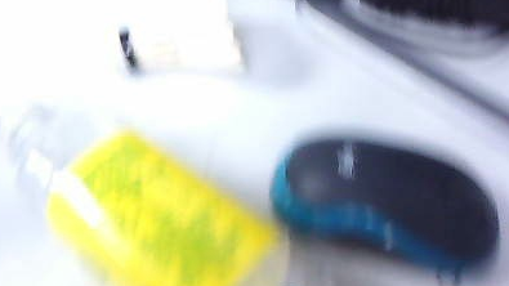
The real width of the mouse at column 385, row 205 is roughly 48 millimeters.
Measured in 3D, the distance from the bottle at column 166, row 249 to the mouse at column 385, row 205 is 96 millimeters.
